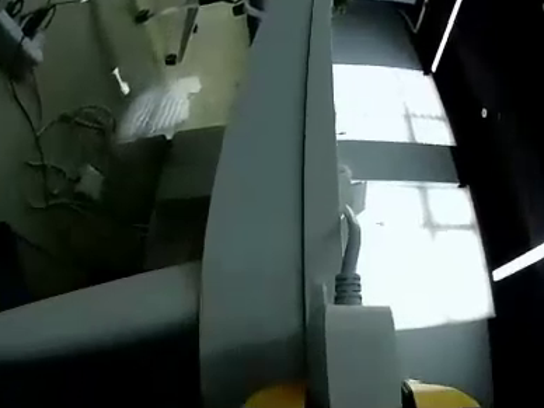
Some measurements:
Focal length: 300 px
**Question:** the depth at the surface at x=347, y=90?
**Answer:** 429.0 centimeters from the camera.

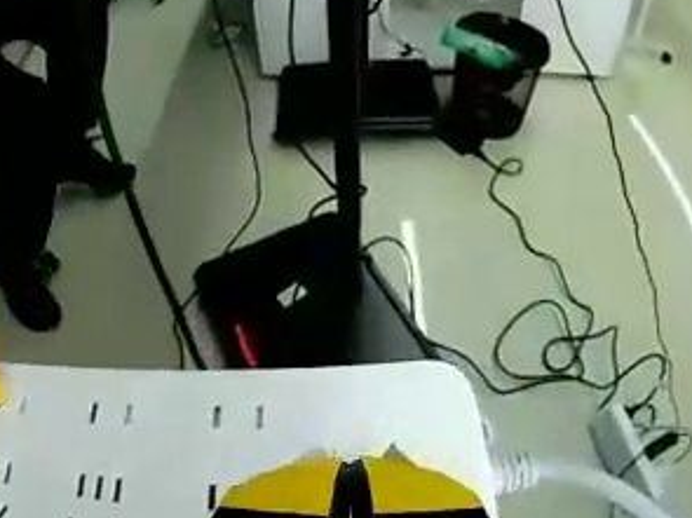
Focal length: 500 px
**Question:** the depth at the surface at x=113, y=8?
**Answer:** 201.6 centimeters from the camera.

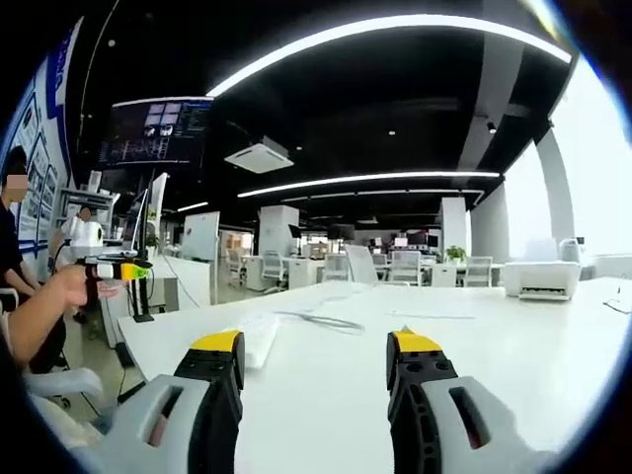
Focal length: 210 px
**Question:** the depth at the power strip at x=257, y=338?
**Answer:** 30.7 centimeters from the camera.

